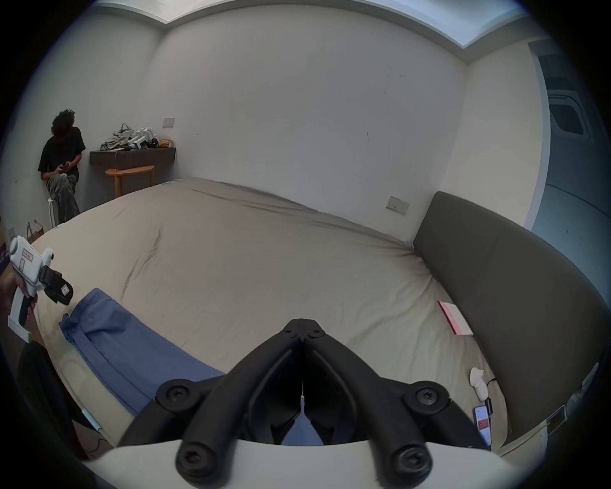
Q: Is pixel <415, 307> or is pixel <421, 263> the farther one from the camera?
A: Pixel <421, 263>.
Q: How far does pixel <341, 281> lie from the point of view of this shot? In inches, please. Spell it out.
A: Twenty-five inches.
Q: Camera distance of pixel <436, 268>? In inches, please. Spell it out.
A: Thirty-seven inches.
